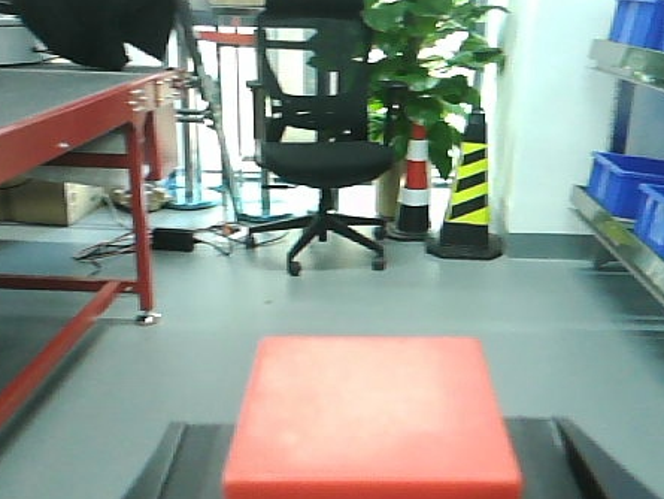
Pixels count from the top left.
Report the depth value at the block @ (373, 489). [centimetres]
7.9 centimetres
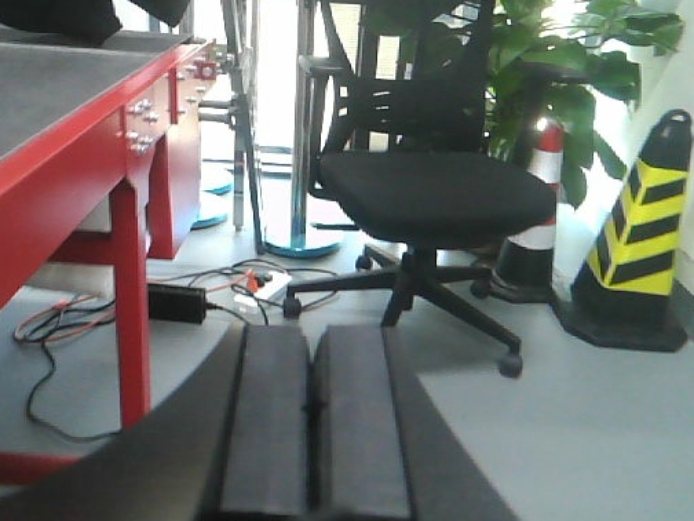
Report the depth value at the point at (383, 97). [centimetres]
180.8 centimetres
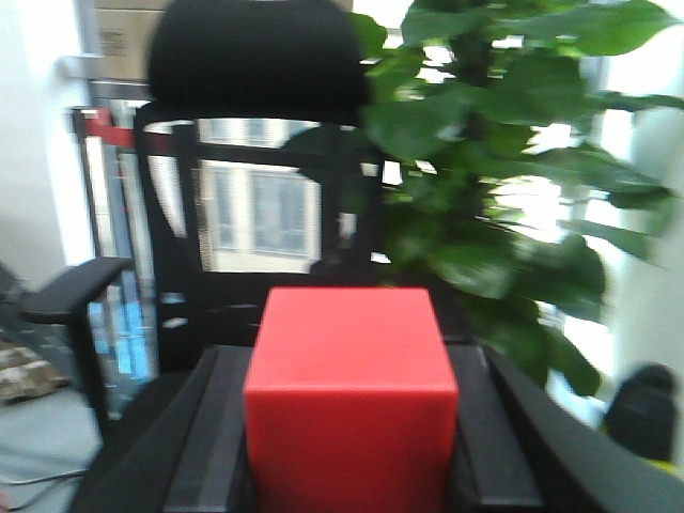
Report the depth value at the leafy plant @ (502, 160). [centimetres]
91.4 centimetres
